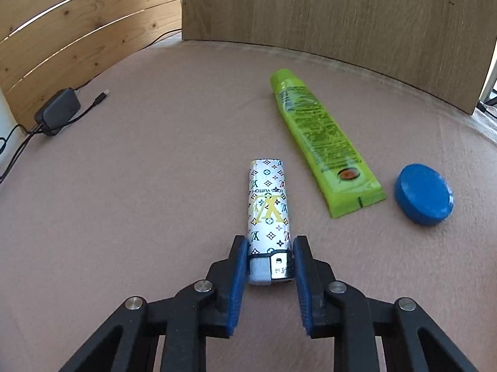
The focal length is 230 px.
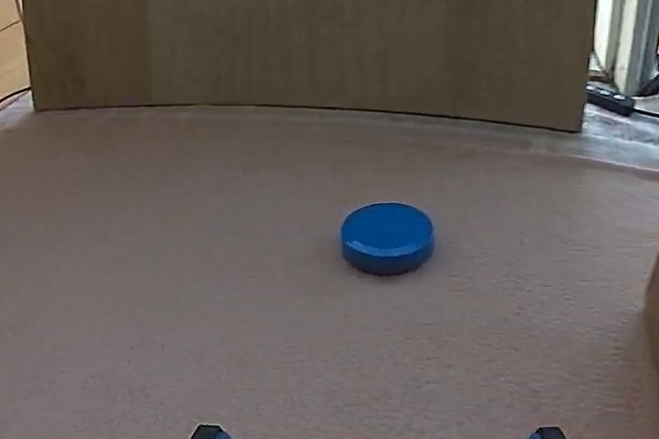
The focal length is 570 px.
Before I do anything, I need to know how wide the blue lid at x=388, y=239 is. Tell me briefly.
Close to 48 mm.
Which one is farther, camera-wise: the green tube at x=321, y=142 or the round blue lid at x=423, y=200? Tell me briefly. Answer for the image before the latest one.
It's the green tube.
